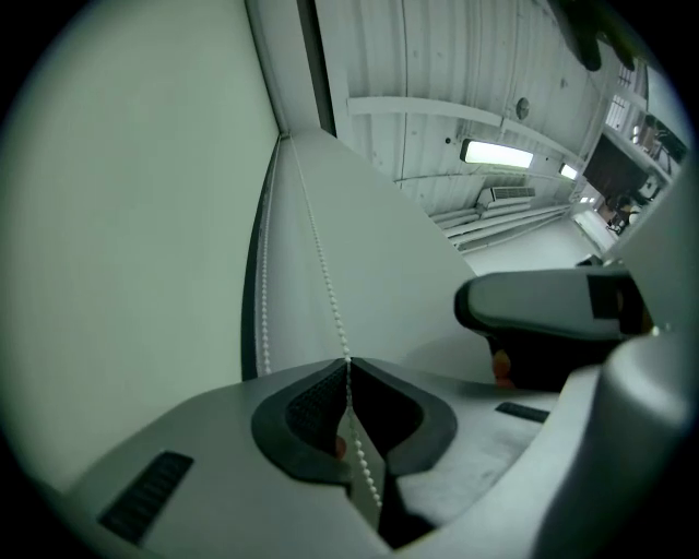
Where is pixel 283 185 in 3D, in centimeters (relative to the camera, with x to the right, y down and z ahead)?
(-14.9, -20.8, 32.3)

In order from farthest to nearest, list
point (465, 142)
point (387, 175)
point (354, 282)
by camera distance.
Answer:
point (387, 175) > point (465, 142) > point (354, 282)

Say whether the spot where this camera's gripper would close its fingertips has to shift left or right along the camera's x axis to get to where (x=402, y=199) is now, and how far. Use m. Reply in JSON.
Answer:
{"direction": "right", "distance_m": 0.075}

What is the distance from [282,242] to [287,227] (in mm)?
33

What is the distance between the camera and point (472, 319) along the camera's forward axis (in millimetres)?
62

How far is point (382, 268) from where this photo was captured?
0.18 meters

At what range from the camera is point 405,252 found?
0.19 metres

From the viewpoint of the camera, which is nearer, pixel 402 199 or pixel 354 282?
pixel 354 282

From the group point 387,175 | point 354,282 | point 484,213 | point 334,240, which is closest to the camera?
point 354,282

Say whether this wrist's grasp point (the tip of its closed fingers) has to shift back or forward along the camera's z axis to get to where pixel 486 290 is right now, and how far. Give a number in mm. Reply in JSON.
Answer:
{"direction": "back", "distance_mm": 48}

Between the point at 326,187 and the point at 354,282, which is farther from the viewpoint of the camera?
the point at 326,187

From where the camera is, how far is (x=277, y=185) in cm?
32.7

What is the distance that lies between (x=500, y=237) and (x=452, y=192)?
4.415ft

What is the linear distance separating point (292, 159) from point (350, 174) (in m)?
0.24

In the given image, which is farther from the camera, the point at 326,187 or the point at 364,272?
the point at 326,187

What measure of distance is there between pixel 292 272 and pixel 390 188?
21.8 centimetres

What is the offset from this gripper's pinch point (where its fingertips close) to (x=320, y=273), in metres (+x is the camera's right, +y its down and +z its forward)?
(-0.042, -0.059, 0.073)

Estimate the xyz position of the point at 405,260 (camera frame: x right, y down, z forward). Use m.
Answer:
(0.062, -0.021, 0.180)

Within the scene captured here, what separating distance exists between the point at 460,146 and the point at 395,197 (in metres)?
1.94

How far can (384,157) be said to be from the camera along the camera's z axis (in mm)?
1270

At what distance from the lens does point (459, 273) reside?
0.16 meters

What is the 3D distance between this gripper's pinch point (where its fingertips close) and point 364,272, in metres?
0.09

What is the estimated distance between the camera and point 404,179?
1.51 m

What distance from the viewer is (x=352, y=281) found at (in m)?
0.17

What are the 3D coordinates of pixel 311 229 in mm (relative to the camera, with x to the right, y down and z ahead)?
(-55, -70, 227)

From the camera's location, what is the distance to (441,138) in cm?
117.4

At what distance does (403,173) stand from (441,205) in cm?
83.6
